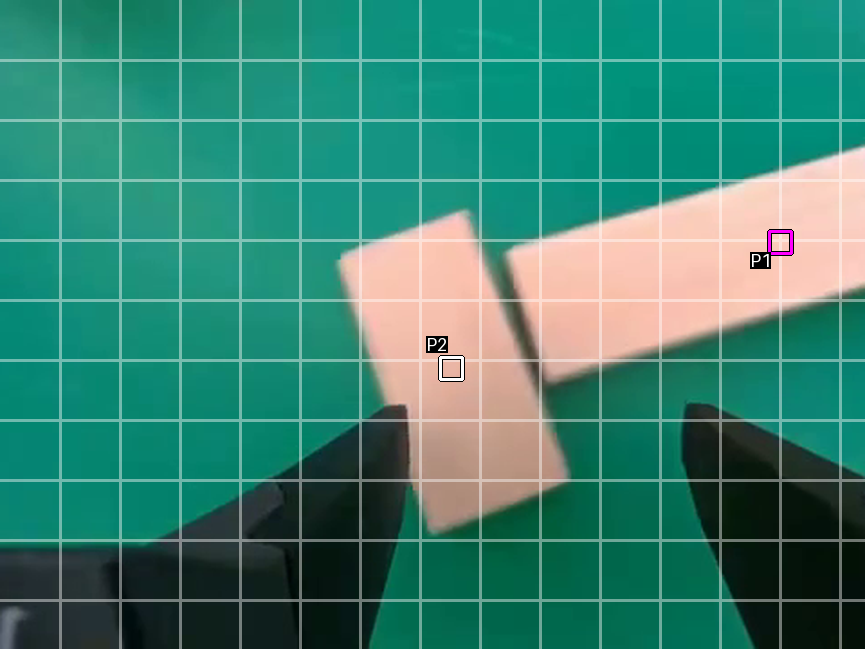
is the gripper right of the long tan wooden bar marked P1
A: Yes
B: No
B
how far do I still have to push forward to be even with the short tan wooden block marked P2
0.6 centimetres
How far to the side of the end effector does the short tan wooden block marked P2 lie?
Left 1.8 centimetres
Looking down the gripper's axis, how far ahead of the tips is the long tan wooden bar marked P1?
1.5 centimetres
